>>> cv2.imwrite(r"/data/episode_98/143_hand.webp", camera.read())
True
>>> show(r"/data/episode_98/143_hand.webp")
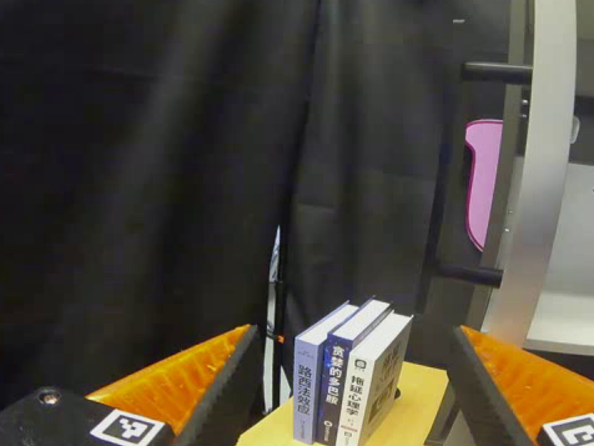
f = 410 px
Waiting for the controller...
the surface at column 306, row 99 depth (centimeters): 74.3
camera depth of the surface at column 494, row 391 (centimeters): 9.6
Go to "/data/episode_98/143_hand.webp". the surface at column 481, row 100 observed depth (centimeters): 58.8
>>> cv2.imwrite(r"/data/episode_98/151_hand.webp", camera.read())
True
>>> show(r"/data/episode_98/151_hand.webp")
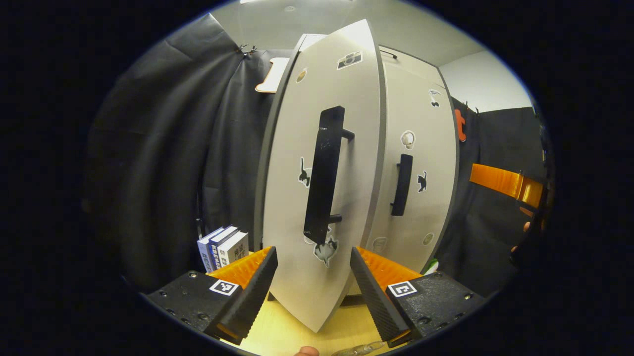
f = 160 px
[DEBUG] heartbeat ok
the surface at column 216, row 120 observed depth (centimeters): 60.9
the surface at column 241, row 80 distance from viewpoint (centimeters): 63.4
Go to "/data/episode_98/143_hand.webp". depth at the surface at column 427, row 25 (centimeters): 63.9
